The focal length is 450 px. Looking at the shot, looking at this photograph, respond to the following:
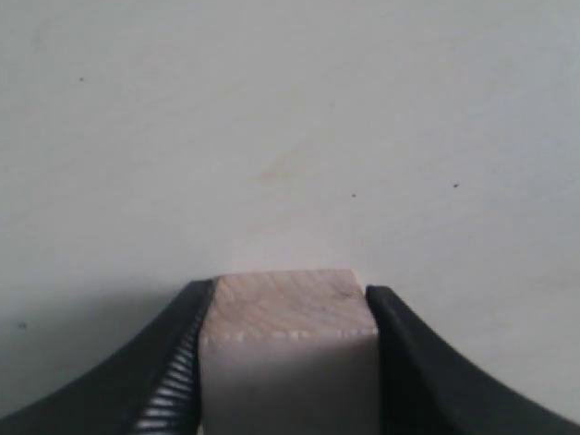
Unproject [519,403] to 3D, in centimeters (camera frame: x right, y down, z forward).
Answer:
(3.3, 2.7, 6.8)

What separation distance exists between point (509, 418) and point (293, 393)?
0.04 m

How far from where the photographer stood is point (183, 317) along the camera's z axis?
0.09 metres

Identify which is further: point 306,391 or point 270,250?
point 270,250

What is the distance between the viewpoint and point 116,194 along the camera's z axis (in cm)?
12.9

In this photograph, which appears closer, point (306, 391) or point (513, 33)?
point (306, 391)

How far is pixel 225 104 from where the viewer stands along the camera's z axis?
12.4 centimetres

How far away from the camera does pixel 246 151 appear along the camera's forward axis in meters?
0.13

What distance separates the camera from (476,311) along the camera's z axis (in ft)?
0.46

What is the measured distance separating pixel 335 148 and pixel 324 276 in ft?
0.12

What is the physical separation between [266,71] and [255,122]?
0.01 m

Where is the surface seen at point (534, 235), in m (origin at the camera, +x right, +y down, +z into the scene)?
(0.071, 0.005, 0.134)

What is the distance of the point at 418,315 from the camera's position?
0.14 meters

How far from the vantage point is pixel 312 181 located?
13.0 cm

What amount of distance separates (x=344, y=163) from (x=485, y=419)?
0.08 metres

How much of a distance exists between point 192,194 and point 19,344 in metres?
0.07

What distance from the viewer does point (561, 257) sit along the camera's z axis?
136 mm

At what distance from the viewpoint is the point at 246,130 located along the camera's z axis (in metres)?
0.13

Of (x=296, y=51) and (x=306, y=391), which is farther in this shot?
(x=296, y=51)

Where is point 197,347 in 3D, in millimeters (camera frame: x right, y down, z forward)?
(-17, 24, 85)

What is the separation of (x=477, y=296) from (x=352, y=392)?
7.0 centimetres
